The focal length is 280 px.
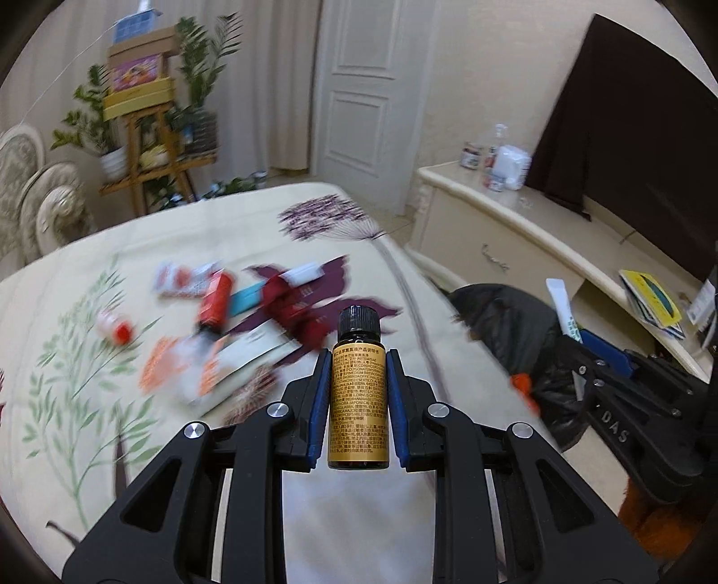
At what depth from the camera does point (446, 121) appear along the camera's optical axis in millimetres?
1206

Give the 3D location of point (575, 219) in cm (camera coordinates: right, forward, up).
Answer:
(84.8, 82.0, 27.5)

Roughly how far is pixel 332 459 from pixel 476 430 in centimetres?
5.4

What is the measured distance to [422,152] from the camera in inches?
55.38

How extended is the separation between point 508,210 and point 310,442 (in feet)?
2.776

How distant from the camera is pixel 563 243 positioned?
630 millimetres

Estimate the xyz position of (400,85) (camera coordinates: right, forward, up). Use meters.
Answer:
(0.228, 1.234, 1.145)

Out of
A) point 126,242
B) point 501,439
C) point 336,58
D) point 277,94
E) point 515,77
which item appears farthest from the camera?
point 277,94

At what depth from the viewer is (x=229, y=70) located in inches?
45.59

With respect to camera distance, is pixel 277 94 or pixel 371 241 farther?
pixel 277 94

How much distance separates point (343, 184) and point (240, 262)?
1.815 meters

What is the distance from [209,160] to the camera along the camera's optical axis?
94.8cm

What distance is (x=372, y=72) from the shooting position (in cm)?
129.2

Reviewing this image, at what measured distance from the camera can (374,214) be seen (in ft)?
5.517

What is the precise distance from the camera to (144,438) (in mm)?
122

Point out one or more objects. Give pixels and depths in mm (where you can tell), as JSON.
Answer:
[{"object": "small brown bottle", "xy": [357, 396], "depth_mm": 97}, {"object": "table", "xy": [134, 450]}]

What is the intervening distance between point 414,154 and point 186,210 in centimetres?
139.3

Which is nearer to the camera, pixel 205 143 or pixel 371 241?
pixel 371 241
